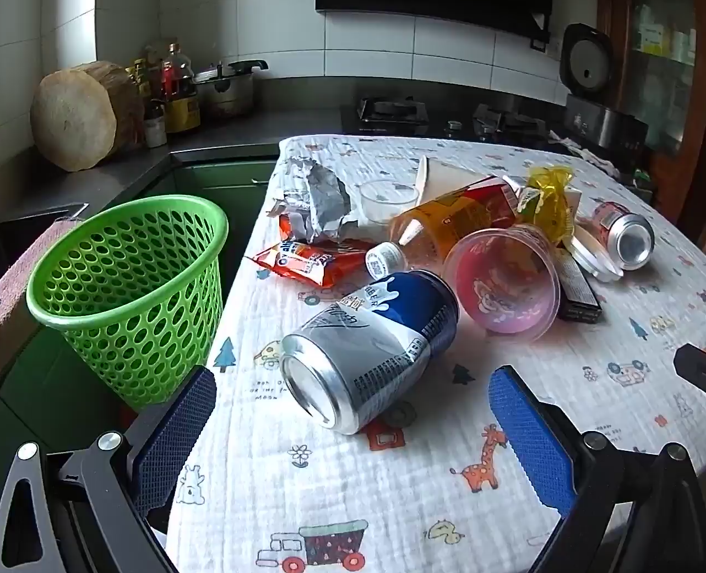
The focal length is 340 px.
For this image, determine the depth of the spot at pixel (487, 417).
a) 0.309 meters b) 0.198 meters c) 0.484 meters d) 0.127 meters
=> b)
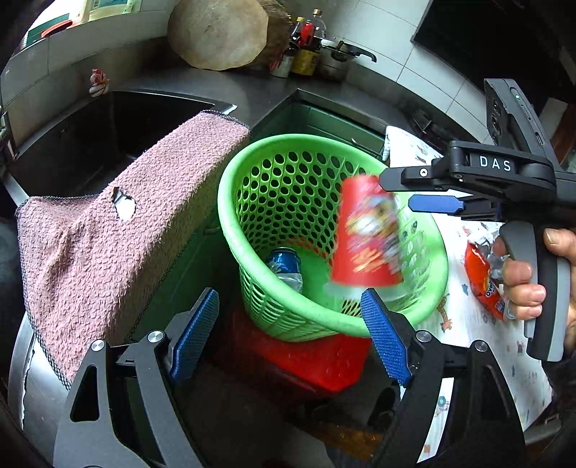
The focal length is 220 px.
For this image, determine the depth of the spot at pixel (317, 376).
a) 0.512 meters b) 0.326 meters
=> b)
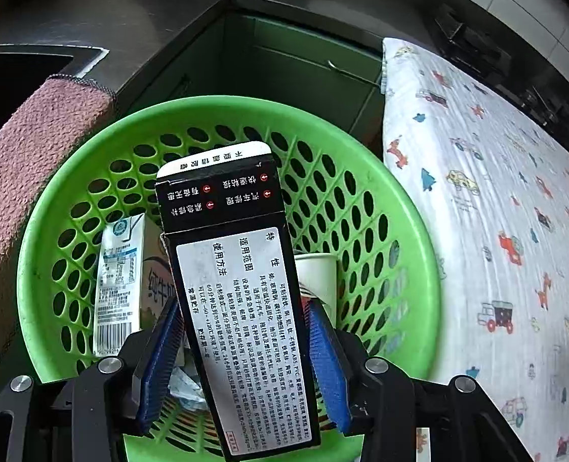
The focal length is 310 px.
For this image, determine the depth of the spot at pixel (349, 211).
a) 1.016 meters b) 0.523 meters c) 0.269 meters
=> c)
